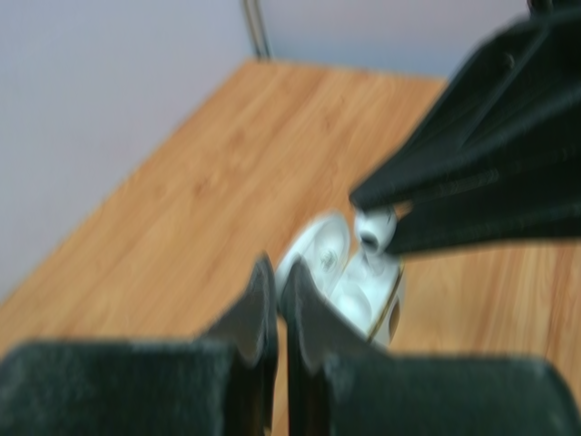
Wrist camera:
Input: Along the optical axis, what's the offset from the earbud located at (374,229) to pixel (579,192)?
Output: -3 cm
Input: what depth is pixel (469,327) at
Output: 40 cm
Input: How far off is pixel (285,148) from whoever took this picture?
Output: 64 cm
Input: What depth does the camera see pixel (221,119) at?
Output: 73 cm
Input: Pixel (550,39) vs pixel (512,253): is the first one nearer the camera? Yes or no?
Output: yes
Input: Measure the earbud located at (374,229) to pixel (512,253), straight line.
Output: 38 cm
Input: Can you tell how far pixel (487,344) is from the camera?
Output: 39 cm
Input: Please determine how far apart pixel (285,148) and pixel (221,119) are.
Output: 17 cm
